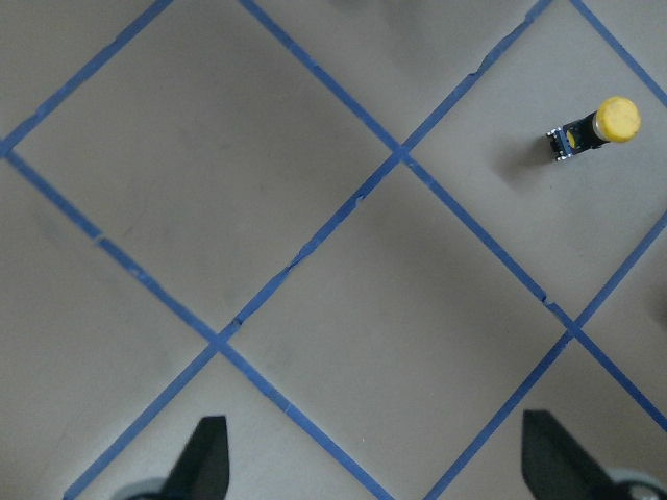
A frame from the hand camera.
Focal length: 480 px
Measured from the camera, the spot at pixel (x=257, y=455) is 42 centimetres away.
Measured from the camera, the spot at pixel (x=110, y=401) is 40 centimetres away.
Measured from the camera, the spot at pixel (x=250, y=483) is 42 centimetres away.
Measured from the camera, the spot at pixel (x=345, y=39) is 44 centimetres away.
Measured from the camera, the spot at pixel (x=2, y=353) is 39 centimetres away.
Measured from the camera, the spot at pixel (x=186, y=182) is 42 centimetres away.
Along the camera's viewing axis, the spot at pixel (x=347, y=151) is 44 centimetres out.
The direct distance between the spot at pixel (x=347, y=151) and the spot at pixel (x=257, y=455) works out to 28 centimetres.
